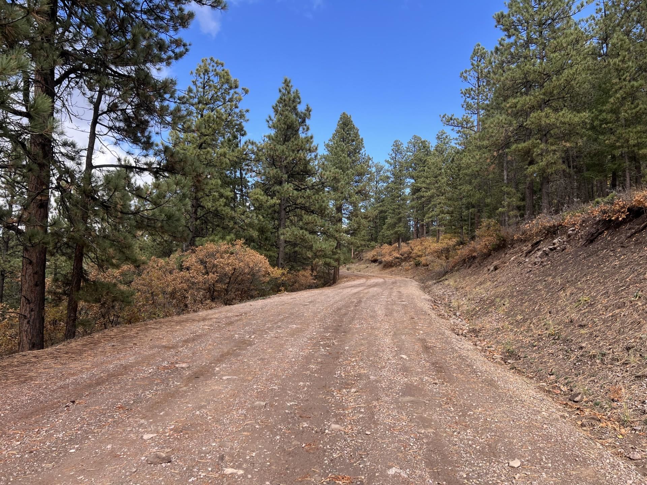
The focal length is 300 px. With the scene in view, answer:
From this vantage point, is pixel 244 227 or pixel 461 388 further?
pixel 244 227

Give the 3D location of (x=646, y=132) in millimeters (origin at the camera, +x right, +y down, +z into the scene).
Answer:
(15135, -5150, 14227)

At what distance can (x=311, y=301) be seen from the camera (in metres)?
11.0

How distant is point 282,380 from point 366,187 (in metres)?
23.3

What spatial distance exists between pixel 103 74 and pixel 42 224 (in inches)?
119

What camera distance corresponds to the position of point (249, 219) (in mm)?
16953

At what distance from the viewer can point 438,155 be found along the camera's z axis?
32.2 meters

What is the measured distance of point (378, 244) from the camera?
44000 millimetres

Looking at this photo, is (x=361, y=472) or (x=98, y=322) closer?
(x=361, y=472)

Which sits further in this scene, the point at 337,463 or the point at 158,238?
the point at 158,238

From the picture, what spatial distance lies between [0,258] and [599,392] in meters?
19.0

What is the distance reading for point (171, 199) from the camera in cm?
607

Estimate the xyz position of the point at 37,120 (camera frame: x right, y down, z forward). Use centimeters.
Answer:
(-352, -151, 375)

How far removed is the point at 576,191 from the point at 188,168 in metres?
23.3

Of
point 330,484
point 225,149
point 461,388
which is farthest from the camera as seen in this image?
point 225,149

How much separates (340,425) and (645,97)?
20.6 m

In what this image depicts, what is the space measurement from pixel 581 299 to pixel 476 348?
2331mm

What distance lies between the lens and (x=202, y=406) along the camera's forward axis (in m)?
3.35

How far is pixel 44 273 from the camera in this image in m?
5.95

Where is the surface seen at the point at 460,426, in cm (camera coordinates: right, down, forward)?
(138, 185, 306)

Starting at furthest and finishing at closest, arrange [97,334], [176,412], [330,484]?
[97,334]
[176,412]
[330,484]

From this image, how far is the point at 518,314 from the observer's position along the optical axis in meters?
7.18

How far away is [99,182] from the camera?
5234mm
